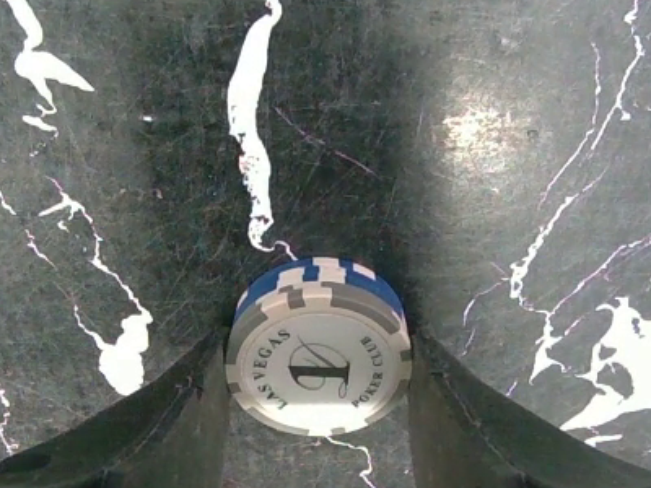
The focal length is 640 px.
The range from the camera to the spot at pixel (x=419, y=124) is 12.4cm.
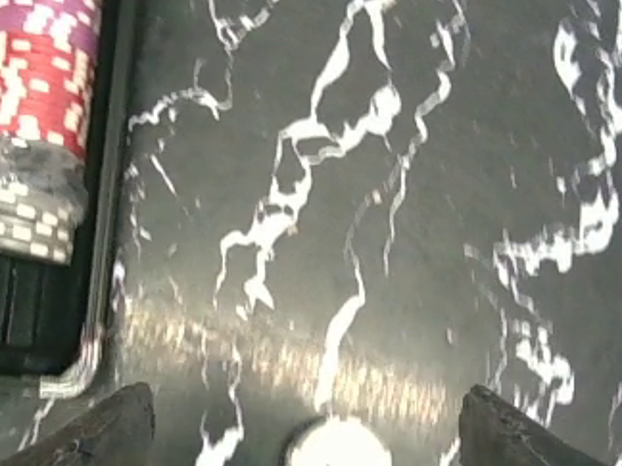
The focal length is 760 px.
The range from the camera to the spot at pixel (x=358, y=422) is 28.7cm.
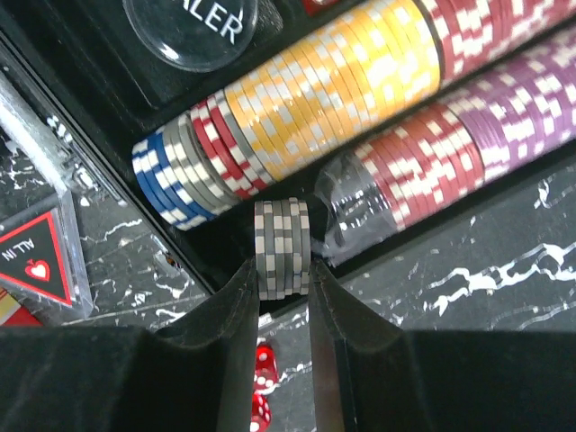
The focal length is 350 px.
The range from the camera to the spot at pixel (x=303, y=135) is 12.1cm.
